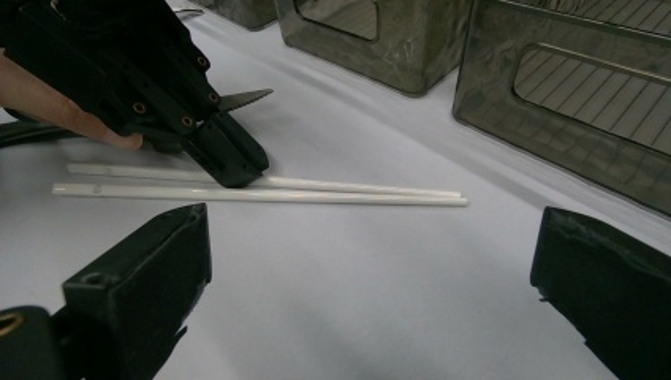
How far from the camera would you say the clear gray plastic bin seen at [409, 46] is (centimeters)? 21.4
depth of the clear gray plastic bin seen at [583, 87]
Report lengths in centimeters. 22.6
